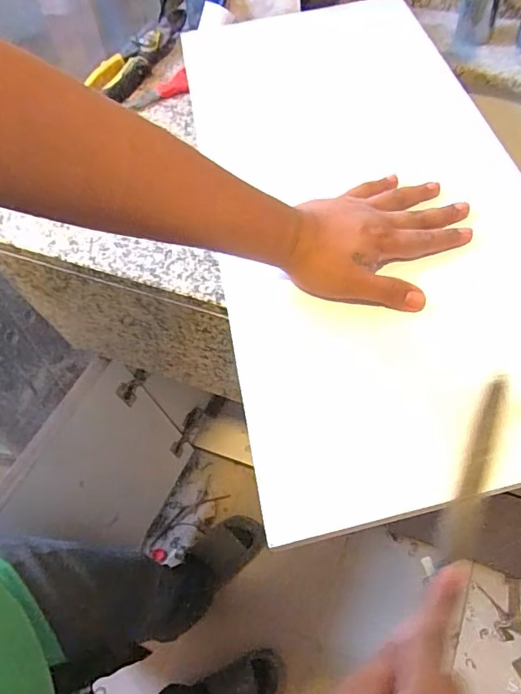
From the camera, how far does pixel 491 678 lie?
0.943m

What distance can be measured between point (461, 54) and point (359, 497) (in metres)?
0.638

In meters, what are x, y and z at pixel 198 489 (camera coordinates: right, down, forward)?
(-0.152, 0.384, 1.274)

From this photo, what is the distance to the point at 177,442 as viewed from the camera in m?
1.109

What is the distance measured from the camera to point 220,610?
1.120m

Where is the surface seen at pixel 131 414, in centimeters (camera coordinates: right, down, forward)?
(-23.4, 13.1, 92.9)

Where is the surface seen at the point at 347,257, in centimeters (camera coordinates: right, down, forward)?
(7.3, -7.0, 37.3)

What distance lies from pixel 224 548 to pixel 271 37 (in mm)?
1032

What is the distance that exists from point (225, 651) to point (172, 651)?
0.405ft

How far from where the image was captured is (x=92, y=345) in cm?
73.2

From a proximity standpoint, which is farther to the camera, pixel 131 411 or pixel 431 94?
pixel 131 411

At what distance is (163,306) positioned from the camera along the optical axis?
522 mm

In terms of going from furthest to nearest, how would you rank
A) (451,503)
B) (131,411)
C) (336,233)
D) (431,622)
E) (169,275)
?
(131,411) → (169,275) → (336,233) → (451,503) → (431,622)

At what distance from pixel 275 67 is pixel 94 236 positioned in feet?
1.303

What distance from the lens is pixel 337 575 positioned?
110.7 centimetres

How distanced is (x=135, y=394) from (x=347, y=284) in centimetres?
63.4

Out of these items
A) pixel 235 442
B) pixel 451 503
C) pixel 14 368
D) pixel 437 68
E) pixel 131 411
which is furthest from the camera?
pixel 235 442

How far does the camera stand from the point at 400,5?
2.094ft

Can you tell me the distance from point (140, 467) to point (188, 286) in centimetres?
63.5

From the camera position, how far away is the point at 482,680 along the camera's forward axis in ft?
3.104

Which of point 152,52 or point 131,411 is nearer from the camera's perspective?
point 152,52

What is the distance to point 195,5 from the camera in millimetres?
726

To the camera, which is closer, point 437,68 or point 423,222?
point 423,222
